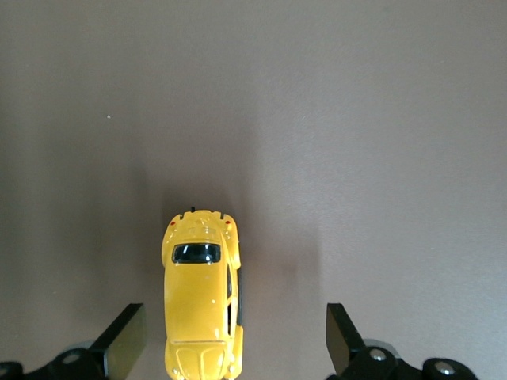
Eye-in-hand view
Estimate the distance between the camera and the yellow beetle car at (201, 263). Roughly is fine. Say it as you would aloud.

six inches

What lateral and vertical jog brings the TCP onto the line toward the yellow beetle car? Roughly is fine. Say it as you would aloud.

one inch to the left / one inch up

